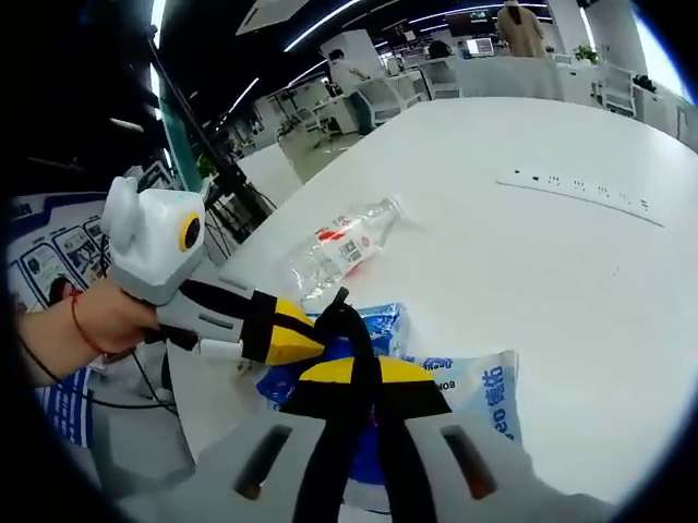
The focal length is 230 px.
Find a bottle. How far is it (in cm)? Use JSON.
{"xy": [357, 233], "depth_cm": 24.3}
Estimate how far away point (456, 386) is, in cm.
13.4
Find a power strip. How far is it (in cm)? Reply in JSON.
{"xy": [527, 179], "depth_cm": 25.3}
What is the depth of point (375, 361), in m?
0.101
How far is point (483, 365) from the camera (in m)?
0.132
